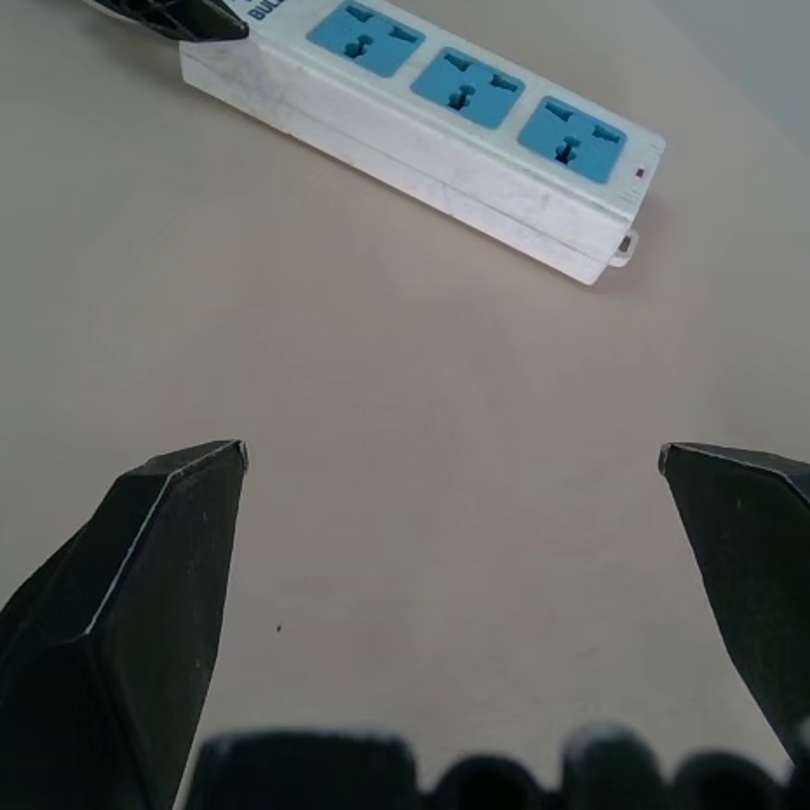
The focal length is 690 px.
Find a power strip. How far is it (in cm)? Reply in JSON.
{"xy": [507, 152], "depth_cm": 23.5}
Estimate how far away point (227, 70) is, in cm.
25.1
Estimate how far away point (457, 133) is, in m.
0.236
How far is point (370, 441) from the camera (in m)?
0.211
